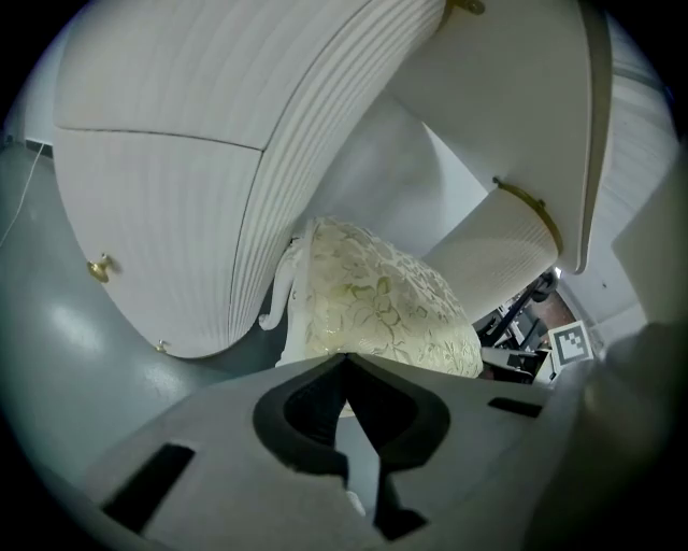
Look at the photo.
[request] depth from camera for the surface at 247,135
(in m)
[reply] around 0.074 m
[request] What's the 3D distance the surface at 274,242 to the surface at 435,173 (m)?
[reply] around 0.659 m
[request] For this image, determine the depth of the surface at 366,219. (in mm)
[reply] around 659 mm
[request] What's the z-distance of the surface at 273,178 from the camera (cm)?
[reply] around 12.0 cm
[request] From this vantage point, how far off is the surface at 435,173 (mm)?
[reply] around 528 mm
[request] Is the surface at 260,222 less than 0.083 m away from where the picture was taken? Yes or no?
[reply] no
